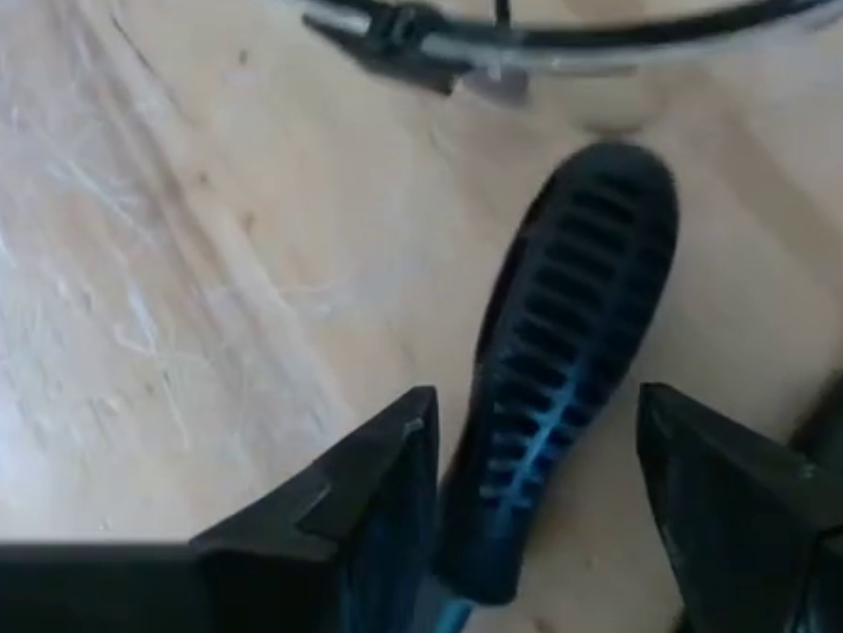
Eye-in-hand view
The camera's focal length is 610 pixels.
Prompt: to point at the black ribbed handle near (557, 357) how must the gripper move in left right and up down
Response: right: 0.001 m, then up: 0.012 m

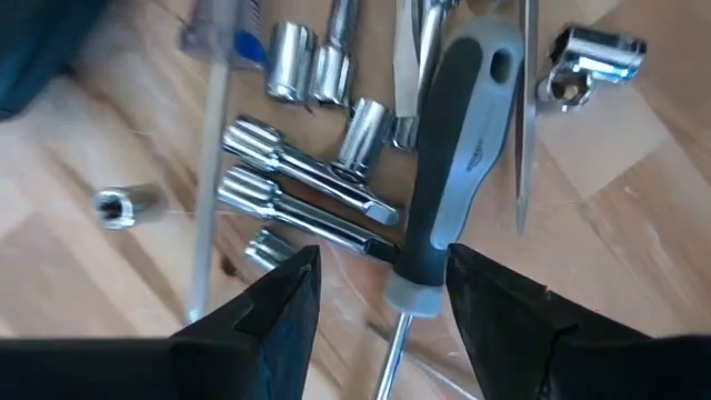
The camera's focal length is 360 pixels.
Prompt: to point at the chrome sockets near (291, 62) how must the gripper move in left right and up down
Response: left: 0.033 m, then up: 0.056 m

